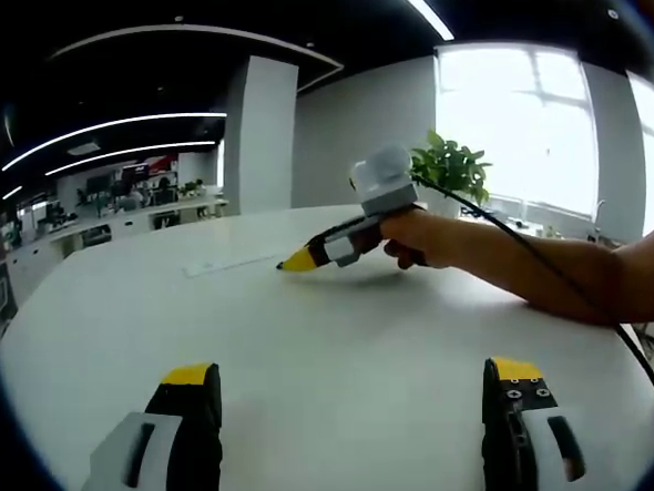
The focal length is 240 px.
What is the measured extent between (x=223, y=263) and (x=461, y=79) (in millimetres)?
2767

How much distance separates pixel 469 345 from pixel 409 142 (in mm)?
2584

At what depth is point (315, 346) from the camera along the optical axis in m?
0.177

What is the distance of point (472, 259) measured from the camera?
22.6 cm

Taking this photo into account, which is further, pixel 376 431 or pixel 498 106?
pixel 498 106

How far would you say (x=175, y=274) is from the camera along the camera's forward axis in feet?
1.016

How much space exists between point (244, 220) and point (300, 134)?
10.833ft

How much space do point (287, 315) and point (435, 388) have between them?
151 millimetres

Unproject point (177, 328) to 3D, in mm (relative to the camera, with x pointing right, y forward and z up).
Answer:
(-148, 184, -78)

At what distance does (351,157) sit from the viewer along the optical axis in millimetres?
2917

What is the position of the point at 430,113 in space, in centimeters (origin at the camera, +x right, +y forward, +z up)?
(107.2, 203.6, 142.9)

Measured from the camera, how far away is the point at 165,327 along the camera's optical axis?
7.21 inches

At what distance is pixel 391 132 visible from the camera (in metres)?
2.420

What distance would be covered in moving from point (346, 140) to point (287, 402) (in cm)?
319.8

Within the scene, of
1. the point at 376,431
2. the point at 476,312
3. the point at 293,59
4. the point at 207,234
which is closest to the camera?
the point at 376,431

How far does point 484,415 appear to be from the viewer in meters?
0.061

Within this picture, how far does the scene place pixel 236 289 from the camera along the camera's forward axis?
0.272 meters

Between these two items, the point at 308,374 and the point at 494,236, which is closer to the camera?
the point at 308,374

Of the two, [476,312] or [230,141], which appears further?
[230,141]

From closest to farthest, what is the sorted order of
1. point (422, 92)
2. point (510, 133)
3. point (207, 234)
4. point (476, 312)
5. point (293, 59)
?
point (476, 312) → point (207, 234) → point (510, 133) → point (422, 92) → point (293, 59)

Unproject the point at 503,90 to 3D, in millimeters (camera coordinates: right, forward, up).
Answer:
(1691, 1417, 1582)

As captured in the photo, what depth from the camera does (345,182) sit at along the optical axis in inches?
121.15

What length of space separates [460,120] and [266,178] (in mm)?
2261
